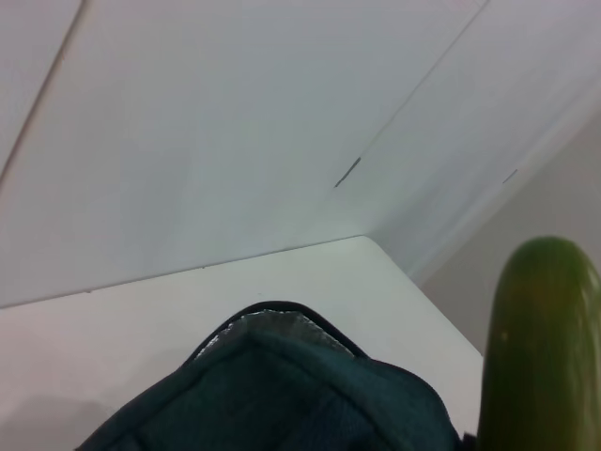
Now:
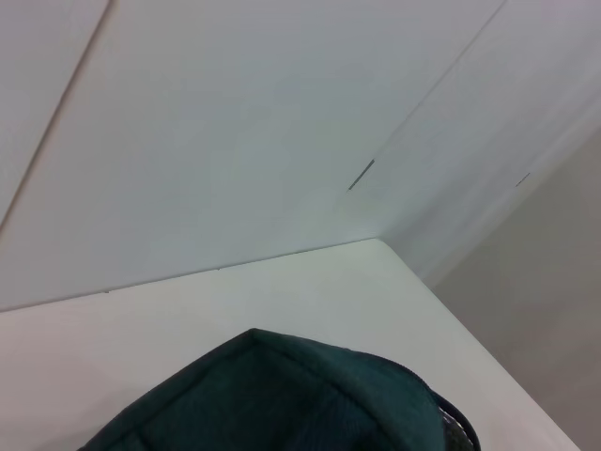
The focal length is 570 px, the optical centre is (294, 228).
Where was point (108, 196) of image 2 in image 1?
[87, 195]
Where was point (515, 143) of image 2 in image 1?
[501, 140]
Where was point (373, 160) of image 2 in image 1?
[359, 157]
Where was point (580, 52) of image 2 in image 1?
[566, 49]
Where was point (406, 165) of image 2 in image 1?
[392, 162]
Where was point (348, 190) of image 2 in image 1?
[335, 187]
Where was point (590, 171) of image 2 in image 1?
[576, 167]
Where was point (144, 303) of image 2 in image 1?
[126, 303]
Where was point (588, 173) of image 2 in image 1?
[574, 169]
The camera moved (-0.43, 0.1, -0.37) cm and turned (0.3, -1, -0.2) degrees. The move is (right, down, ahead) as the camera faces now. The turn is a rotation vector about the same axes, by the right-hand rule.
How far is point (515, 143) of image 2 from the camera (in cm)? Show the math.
In image 1: (501, 140)
Lens distortion: small
Without the rotation = (501, 140) rotated by (-0.3, 1, 0.2) degrees = (512, 143)
Parallax in x = 512 - 515 = -3 px, too small to triangulate
Depth ≈ 97.1 cm
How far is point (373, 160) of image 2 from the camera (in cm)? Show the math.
In image 1: (359, 157)
Lens distortion: small
Without the rotation = (359, 157) rotated by (-0.3, 1, 0.2) degrees = (369, 160)
Parallax in x = 369 - 373 = -4 px, too small to triangulate
Depth ≈ 61.4 cm
